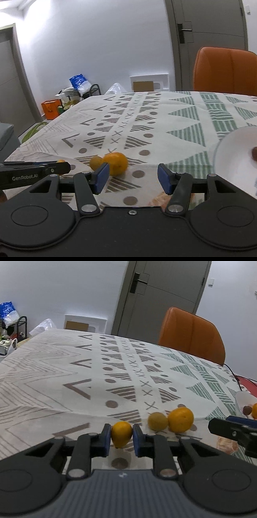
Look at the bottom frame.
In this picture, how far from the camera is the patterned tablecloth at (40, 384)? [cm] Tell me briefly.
Depth: 21.0 centimeters.

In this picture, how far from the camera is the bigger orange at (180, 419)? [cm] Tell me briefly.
Depth: 19.7 centimeters.

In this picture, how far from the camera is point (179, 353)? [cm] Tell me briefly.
Depth: 51.7 centimeters.

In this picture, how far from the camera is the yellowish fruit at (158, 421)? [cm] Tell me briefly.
Depth: 19.5 centimeters.

